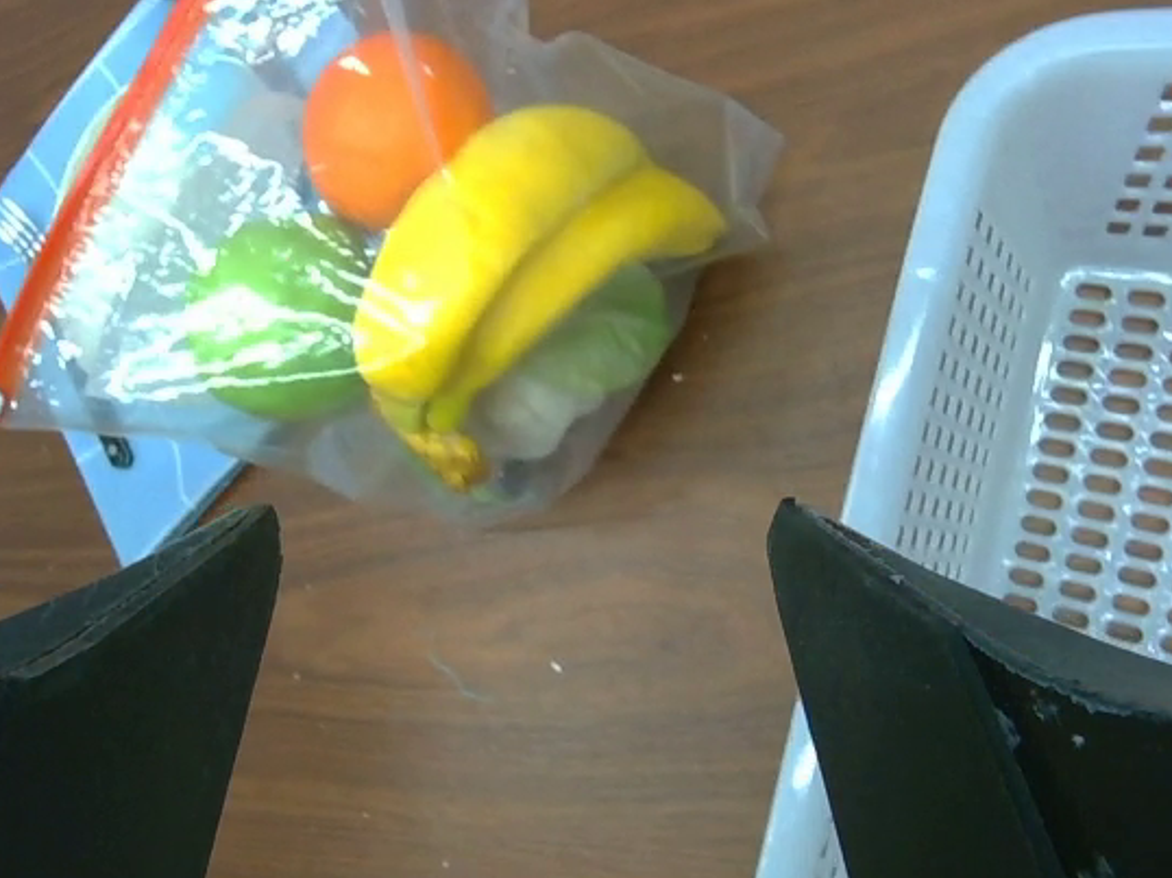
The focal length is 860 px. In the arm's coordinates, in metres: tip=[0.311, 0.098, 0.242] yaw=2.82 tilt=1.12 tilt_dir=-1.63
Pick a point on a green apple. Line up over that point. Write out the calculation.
Green apple: at (273, 308)
Going straight down, the gripper lands at: (783, 549)
Gap right in the picture ≈ -0.132 m
Gap up in the picture ≈ 0.078 m
Picture right, in the arm's axes = (cos(yaw), sin(yaw)) = (cos(2.82), sin(2.82)) = (-0.949, 0.316)
Picture up, in the arm's axes = (-sin(yaw), cos(yaw)) = (-0.316, -0.949)
Move = gap right * picture right + gap up * picture up = -0.132 * (-0.949, 0.316) + 0.078 * (-0.316, -0.949) = (0.101, -0.116) m
Goal = tip + move = (0.311, 0.098) + (0.101, -0.116) = (0.412, -0.018) m
Length of the move = sqrt(0.101^2 + (-0.116)^2) = 0.154 m
Lined up before moving (within 0.02 m)? 0.154 >= 0.02, so no
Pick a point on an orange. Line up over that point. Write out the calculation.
Orange: at (397, 101)
Going straight down, the gripper lands at: (783, 549)
Gap right in the picture ≈ -0.085 m
Gap up in the picture ≈ 0.141 m
Picture right, in the arm's axes = (cos(yaw), sin(yaw)) = (cos(2.82), sin(2.82)) = (-0.949, 0.316)
Picture up, in the arm's axes = (-sin(yaw), cos(yaw)) = (-0.316, -0.949)
Move = gap right * picture right + gap up * picture up = -0.085 * (-0.949, 0.316) + 0.141 * (-0.316, -0.949) = (0.036, -0.161) m
Goal = tip + move = (0.311, 0.098) + (0.036, -0.161) = (0.347, -0.063) m
Length of the move = sqrt(0.036^2 + (-0.161)^2) = 0.165 m
Lined up before moving (within 0.02 m)? 0.165 >= 0.02, so no
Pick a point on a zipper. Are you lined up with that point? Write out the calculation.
Zipper: at (155, 72)
Going straight down, the gripper lands at: (783, 549)
Gap right in the picture ≈ -0.153 m
Gap up in the picture ≈ 0.150 m
Picture right, in the arm's axes = (cos(yaw), sin(yaw)) = (cos(2.82), sin(2.82)) = (-0.949, 0.316)
Picture up, in the arm's axes = (-sin(yaw), cos(yaw)) = (-0.316, -0.949)
Move = gap right * picture right + gap up * picture up = -0.153 * (-0.949, 0.316) + 0.150 * (-0.316, -0.949) = (0.098, -0.191) m
Goal = tip + move = (0.311, 0.098) + (0.098, -0.191) = (0.409, -0.093) m
Length of the move = sqrt(0.098^2 + (-0.191)^2) = 0.215 m
Lined up (within 0.02 m)? 0.215 >= 0.02, so no
